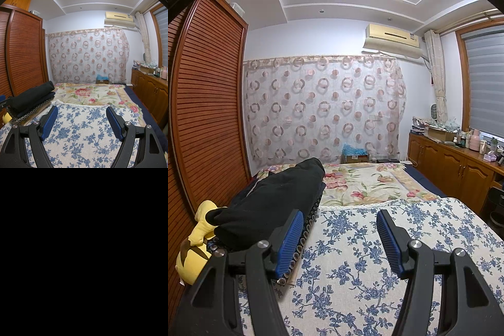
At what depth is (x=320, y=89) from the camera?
1.870m

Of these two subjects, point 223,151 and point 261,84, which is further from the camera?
point 261,84

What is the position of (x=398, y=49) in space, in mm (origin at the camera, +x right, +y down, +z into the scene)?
(855, -1647, 1616)

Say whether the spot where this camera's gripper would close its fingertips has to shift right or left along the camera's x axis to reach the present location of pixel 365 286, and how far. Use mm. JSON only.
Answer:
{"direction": "right", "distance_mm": 46}

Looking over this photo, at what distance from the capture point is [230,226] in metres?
0.189

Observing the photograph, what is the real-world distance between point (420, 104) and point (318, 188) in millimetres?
2377

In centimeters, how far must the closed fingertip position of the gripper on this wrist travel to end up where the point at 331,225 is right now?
27.0

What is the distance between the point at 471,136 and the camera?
1252 millimetres

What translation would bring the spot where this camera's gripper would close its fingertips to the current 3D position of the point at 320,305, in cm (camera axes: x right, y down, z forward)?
(-2.9, 17.7, 4.8)

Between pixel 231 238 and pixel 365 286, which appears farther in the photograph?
pixel 365 286

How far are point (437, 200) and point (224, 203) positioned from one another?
1.096 meters

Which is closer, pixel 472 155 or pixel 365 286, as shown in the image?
pixel 365 286

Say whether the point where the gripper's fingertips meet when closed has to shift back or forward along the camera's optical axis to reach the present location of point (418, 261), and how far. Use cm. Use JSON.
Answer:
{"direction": "back", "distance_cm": 7.1}

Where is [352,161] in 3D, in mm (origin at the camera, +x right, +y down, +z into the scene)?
(212, -80, 1986)

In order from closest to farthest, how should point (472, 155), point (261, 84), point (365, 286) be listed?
point (365, 286) < point (472, 155) < point (261, 84)

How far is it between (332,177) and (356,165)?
0.341 metres

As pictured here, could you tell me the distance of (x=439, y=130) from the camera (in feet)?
5.013

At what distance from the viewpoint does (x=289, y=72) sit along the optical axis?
1731mm

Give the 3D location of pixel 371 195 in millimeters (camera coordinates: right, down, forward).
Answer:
(231, 182, 1012)

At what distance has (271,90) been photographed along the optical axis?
1.778 metres

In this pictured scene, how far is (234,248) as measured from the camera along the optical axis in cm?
19.7

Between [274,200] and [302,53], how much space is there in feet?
6.979

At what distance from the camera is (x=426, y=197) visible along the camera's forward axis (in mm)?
945

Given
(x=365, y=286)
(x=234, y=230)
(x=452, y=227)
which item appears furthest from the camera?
(x=452, y=227)

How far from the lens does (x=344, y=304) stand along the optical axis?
179 mm

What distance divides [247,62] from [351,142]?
1.905 m

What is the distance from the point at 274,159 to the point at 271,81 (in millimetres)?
1073
